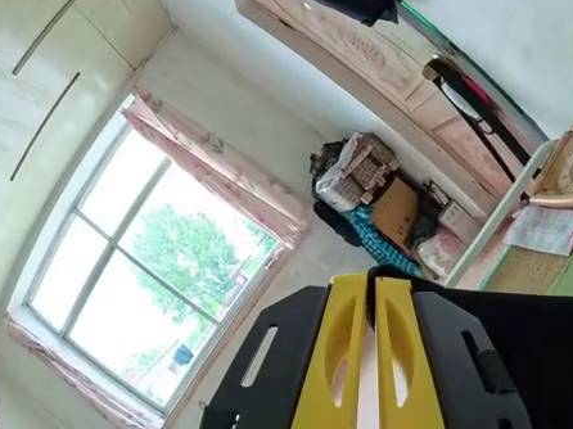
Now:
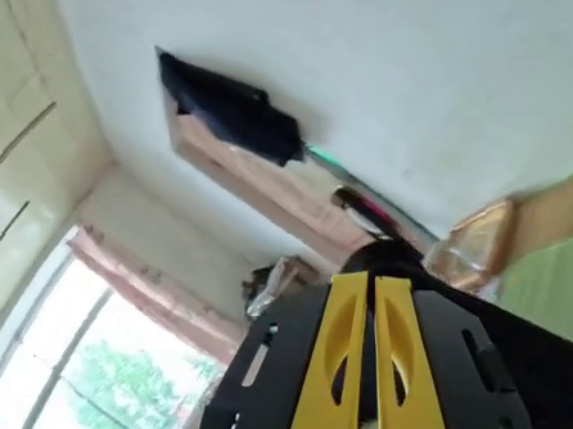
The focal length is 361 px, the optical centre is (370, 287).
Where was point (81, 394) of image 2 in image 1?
[138, 263]
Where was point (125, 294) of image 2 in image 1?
[184, 165]
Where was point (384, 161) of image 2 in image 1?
[503, 34]
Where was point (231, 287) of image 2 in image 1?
[299, 159]
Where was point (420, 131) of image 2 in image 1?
[558, 7]
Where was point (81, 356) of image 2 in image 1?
[144, 221]
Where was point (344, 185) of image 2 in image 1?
[442, 55]
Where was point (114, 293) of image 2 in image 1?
[173, 163]
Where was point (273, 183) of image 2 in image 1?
[353, 47]
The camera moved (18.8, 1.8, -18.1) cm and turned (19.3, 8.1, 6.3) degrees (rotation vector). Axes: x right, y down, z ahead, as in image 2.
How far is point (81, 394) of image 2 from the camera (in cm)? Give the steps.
Match in image 1: (138, 263)
Lens distortion: too large to triangulate
Estimated depth ≈ 352.7 cm
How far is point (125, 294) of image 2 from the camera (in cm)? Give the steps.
Match in image 1: (184, 165)
Lens distortion: too large to triangulate
Estimated depth ≈ 375.2 cm
